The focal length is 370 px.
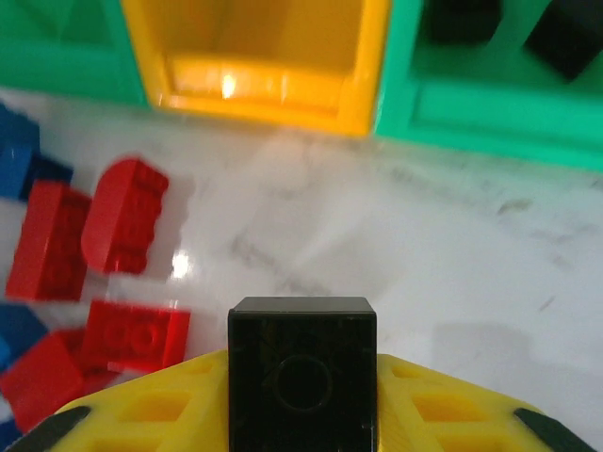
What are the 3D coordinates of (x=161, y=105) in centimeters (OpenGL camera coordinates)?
(-7.5, 6.6, -19.9)

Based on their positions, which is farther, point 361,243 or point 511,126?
point 361,243

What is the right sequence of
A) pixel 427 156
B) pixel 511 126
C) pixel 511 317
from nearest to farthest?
pixel 511 126 → pixel 511 317 → pixel 427 156

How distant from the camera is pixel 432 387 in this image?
7.1cm

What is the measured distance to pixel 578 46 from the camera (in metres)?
0.168

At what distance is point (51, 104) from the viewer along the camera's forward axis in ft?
0.829

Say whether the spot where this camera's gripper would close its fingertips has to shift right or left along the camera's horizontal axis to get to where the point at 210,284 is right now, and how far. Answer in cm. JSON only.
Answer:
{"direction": "left", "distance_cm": 5.1}

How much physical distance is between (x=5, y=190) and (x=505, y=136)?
260 millimetres

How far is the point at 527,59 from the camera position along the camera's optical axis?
19.6cm

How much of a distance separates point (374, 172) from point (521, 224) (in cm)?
7.8

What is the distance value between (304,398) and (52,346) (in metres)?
0.164

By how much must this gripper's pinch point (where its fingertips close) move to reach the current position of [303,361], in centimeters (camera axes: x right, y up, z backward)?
(0.0, 0.9, 1.6)

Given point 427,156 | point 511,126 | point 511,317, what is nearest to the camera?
point 511,126

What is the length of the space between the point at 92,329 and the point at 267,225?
0.105 meters

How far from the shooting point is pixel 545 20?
0.570ft

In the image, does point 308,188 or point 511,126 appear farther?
point 308,188

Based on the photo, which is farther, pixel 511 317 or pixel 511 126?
pixel 511 317

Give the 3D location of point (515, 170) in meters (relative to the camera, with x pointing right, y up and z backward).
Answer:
(0.110, 0.030, -0.189)

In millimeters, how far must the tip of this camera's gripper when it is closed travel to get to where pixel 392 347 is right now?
103

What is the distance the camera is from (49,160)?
221 mm

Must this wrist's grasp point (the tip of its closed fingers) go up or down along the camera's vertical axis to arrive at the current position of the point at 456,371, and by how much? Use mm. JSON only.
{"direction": "down", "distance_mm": 32}

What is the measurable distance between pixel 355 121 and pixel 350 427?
133 mm

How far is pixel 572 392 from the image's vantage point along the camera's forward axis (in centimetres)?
16.6

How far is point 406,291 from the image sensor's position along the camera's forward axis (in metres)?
0.188

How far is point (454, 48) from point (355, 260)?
0.129 m

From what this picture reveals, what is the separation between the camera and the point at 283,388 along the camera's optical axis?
7.8cm

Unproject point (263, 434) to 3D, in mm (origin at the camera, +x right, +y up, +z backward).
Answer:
(-8, -43, -77)
